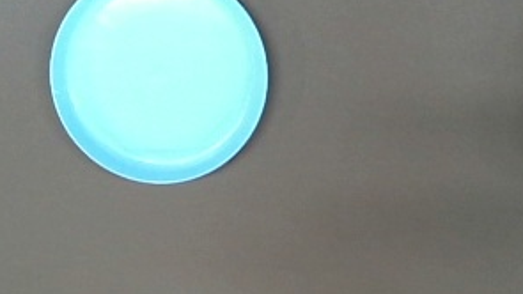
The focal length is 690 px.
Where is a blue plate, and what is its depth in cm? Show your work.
Location: (156, 62)
Edges: (50, 75), (266, 75)
Apparent size = 266 − 50 = 216 px
True size ≈ 18.6 cm
Distance = focal length × true size / apparent size = 690 × 18.6 / 216 = 59.4 cm
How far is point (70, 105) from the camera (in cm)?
59.8
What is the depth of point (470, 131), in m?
0.605
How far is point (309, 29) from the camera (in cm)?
59.2
